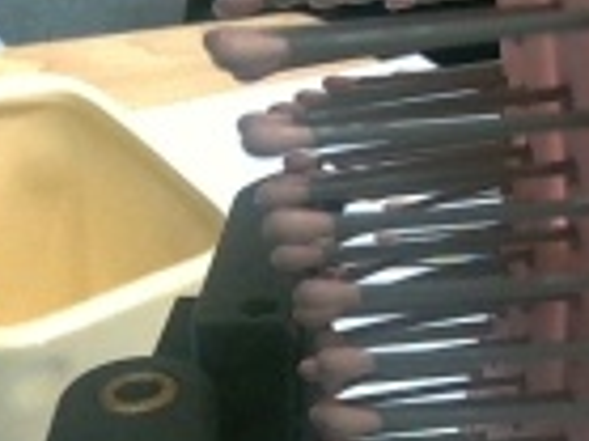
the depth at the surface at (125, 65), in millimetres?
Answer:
528 millimetres or so.
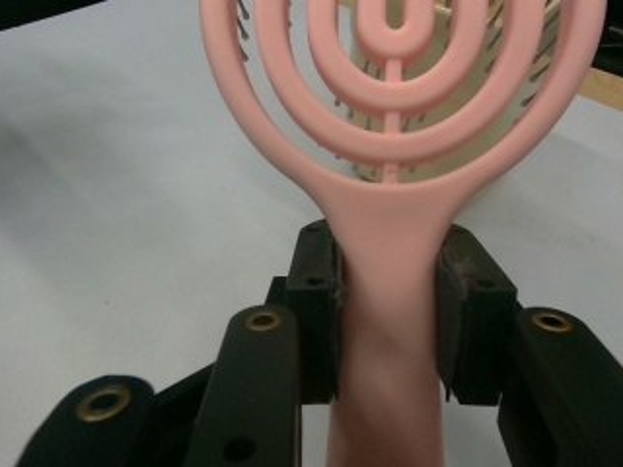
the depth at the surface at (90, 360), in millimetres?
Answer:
191 millimetres or so.
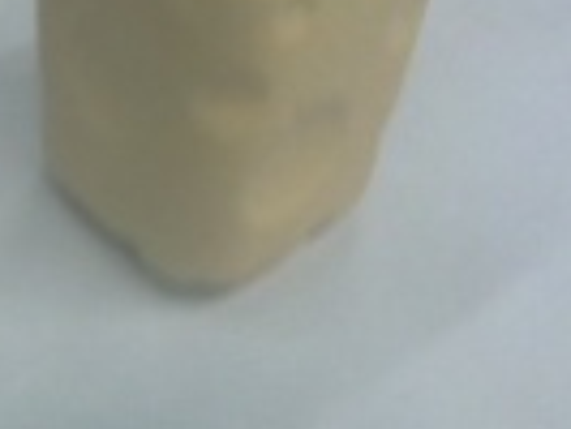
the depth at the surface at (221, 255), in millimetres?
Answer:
254 millimetres or so.
